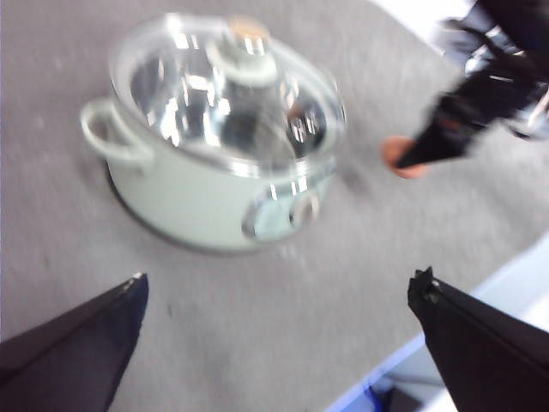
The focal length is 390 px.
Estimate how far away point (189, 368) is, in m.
0.344
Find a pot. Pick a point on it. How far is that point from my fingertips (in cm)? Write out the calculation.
Where the fingertips would meet: at (280, 285), depth ≈ 13.3 cm
Pot: at (215, 164), depth ≈ 31.8 cm
Forward = object depth - fingertip depth = 31.8 - 13.3 = 18.5 cm
Right of the fingertips ≈ -5.3 cm
Down from the fingertips ≈ -6.1 cm
Straight-line distance = √(forward² + right² + down²) = √(18.5² + (-5.3)² + (-6.1)²) = 20.2 cm
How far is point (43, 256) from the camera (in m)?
0.368
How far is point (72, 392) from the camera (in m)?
0.091
